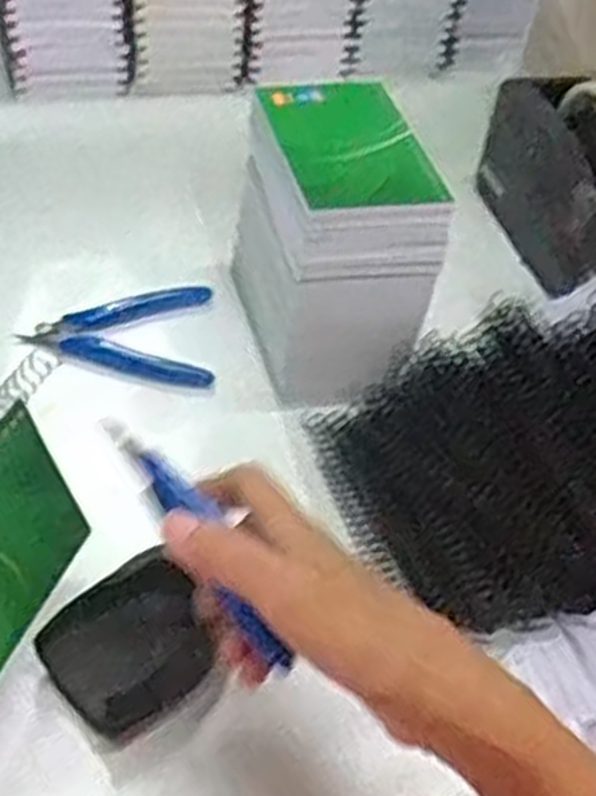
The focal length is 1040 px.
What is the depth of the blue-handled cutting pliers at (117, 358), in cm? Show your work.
Opposite edges: (16, 335), (214, 382)
True size across the line of sight: about 12.4 cm
Apparent size = sqrt((214 - 16)^2 + (382 - 335)^2) = 204 px
Distance = focal length * true size / apparent size = 1040 * 12.4 / 204 = 63.2 cm
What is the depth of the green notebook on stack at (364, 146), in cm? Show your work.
Opposite edges: (256, 91), (450, 201)
True size across the line of sight: about 12.3 cm
Apparent size = sqrt((450 - 256)^2 + (201 - 91)^2) = 223 px
Distance = focal length * true size / apparent size = 1040 * 12.3 / 223 = 57.4 cm
